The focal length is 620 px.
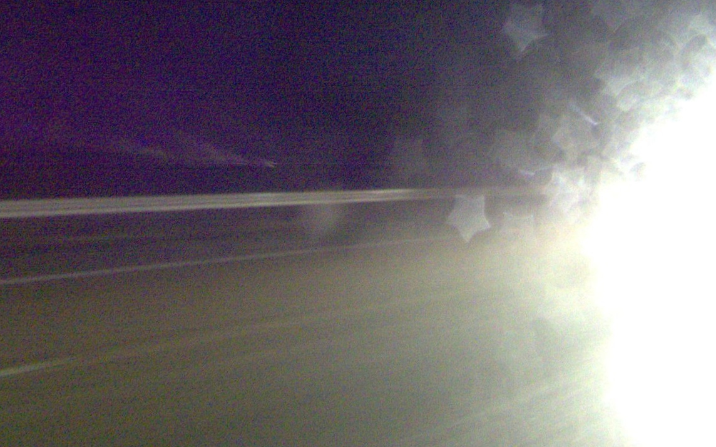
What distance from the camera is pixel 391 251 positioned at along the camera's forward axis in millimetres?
10588

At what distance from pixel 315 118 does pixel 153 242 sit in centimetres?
1548

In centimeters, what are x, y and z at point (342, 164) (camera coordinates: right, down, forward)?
(-74, -273, 2971)

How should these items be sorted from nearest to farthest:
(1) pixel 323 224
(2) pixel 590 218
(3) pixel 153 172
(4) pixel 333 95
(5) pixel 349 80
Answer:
(1) pixel 323 224, (2) pixel 590 218, (3) pixel 153 172, (4) pixel 333 95, (5) pixel 349 80

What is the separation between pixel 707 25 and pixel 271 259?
777 cm

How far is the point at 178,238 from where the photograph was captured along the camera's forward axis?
12904mm

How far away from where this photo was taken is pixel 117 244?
38.4 ft

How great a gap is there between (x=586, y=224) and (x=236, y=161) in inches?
560

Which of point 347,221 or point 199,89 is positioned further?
point 199,89

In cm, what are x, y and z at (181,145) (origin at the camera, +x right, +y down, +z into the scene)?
(-590, -253, 2122)

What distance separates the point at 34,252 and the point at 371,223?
748cm

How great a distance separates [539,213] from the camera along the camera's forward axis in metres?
17.8

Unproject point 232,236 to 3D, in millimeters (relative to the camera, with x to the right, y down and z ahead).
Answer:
(-2631, 250, 13452)

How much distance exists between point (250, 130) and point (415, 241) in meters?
16.0

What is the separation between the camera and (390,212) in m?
16.5

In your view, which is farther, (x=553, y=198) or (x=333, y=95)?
(x=333, y=95)

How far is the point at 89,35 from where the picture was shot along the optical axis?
28574mm

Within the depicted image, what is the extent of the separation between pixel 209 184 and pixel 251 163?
3.14 meters

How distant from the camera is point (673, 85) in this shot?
2.67 m

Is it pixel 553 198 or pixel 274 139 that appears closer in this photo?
pixel 553 198

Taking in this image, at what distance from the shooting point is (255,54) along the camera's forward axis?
23051 millimetres

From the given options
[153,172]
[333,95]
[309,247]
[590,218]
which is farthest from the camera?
[333,95]

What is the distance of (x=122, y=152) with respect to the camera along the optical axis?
18.5m
